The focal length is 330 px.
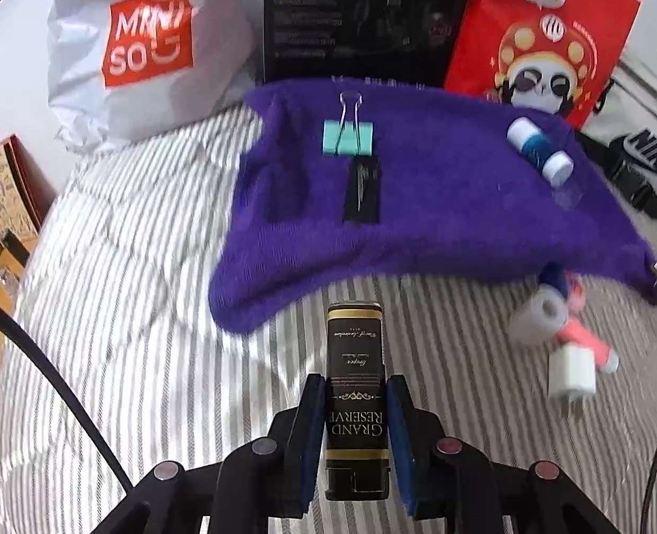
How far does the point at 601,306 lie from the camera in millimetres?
194

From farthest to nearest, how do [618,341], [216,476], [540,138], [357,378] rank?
1. [540,138]
2. [618,341]
3. [357,378]
4. [216,476]

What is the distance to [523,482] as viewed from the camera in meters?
0.055

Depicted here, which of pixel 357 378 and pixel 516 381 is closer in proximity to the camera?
pixel 357 378

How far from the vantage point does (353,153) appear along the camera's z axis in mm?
262

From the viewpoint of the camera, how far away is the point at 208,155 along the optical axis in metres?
0.272

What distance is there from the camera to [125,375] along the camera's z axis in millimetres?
157

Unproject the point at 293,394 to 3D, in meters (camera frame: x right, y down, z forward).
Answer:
(-0.019, 0.065, 0.158)

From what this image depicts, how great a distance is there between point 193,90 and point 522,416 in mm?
372

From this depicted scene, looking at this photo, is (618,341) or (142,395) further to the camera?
(618,341)

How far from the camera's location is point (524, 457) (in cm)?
13.4

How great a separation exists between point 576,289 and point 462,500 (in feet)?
0.644

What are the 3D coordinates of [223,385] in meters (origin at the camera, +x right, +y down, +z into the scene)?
(-0.057, 0.062, 0.159)

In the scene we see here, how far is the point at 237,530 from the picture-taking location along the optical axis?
45mm

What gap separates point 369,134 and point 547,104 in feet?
0.893

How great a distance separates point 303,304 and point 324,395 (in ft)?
0.280

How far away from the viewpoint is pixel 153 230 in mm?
223

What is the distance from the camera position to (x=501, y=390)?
15.9cm

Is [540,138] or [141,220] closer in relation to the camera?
[141,220]

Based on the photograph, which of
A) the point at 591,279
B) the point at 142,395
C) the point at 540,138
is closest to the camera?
the point at 142,395

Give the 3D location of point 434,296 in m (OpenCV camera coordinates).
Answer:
(0.066, 0.018, 0.194)

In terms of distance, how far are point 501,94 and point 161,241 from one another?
0.388 metres

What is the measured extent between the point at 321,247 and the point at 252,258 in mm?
36
